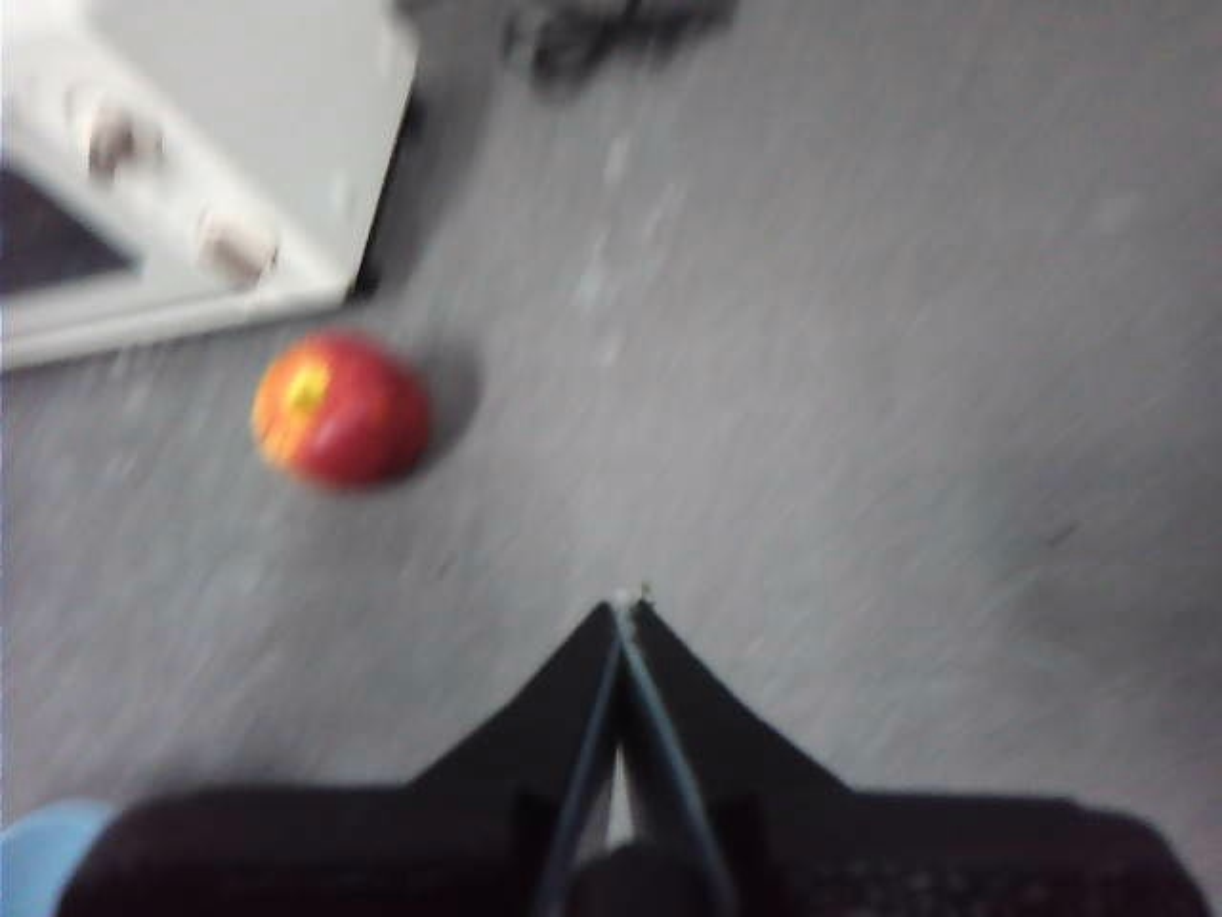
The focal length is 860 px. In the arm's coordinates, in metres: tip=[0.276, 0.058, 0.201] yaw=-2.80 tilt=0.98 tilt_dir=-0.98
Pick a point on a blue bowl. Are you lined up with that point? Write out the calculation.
Blue bowl: pixel (44, 853)
Where the gripper would land if lowered straight down: (817, 827)
Error right in the image ≈ -0.294 m
Error up in the image ≈ -0.005 m
Image right, in the arm's axes = (cos(yaw), sin(yaw)) = (cos(-2.80), sin(-2.80)) = (-0.942, -0.335)
Image up, in the arm's axes = (-sin(yaw), cos(yaw)) = (0.335, -0.942)
Move = error right × image right + error up × image up = -0.294 × (-0.942, -0.335) + (-0.005) × (0.335, -0.942) = (0.275, 0.103) m
New position = tip + move = (0.276, 0.058) + (0.275, 0.103) = (0.551, 0.161) m
Distance to move = √(0.275² + 0.103²) = 0.294 m
Lined up (within 0.02 m)? 0.294 ≥ 0.02, so no
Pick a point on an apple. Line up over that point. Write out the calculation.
Apple: pixel (340, 411)
Where the gripper would land if lowered straight down: (817, 827)
Error right in the image ≈ -0.178 m
Error up in the image ≈ 0.165 m
Image right, in the arm's axes = (cos(yaw), sin(yaw)) = (cos(-2.80), sin(-2.80)) = (-0.942, -0.335)
Image up, in the arm's axes = (-sin(yaw), cos(yaw)) = (0.335, -0.942)
Move = error right × image right + error up × image up = -0.178 × (-0.942, -0.335) + 0.165 × (0.335, -0.942) = (0.223, -0.096) m
New position = tip + move = (0.276, 0.058) + (0.223, -0.096) = (0.499, -0.038) m
Distance to move = √(0.223² + (-0.096)²) = 0.243 m
Lined up before the move (within 0.02 m)? 0.243 ≥ 0.02, so no
